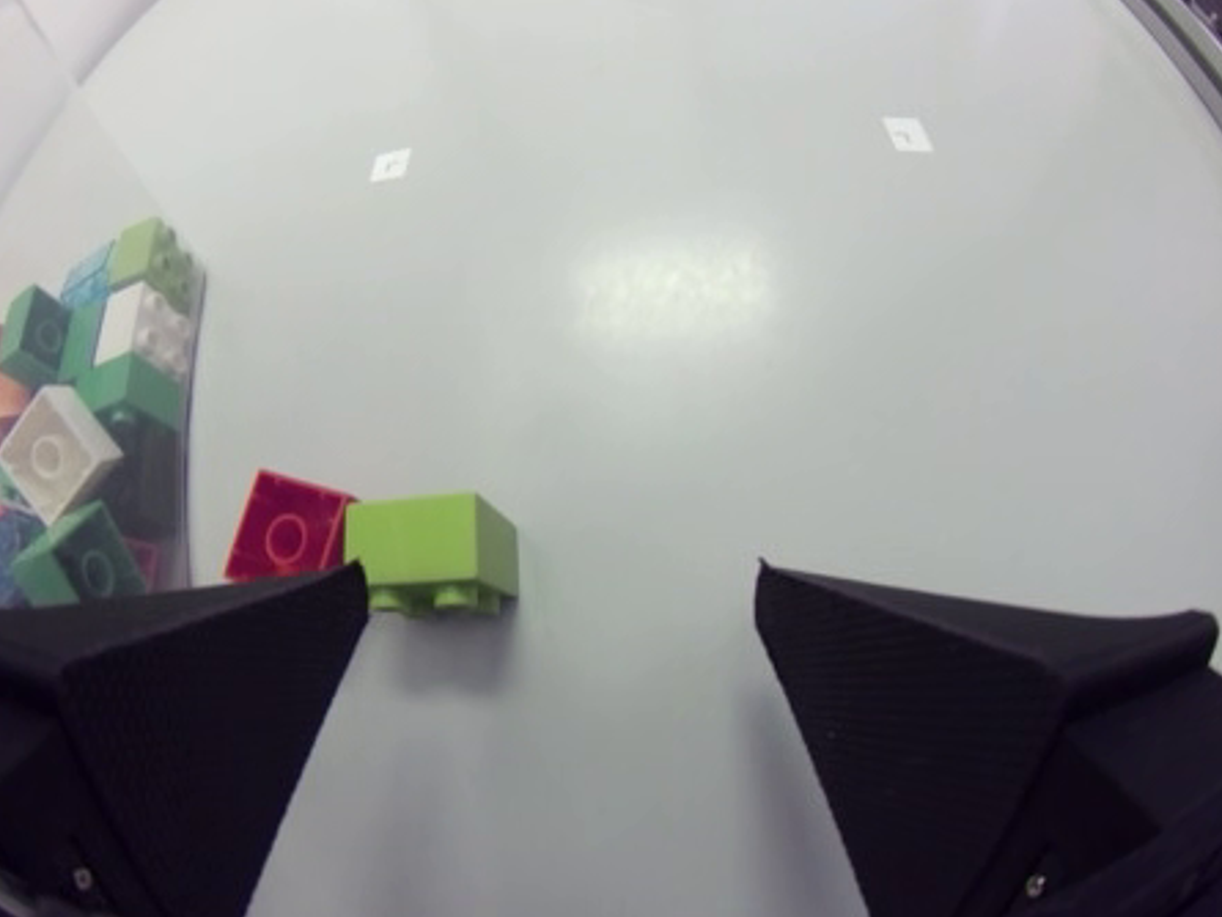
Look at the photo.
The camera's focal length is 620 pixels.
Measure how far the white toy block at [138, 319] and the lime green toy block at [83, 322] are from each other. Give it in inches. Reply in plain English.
Around 1.0in, point to point.
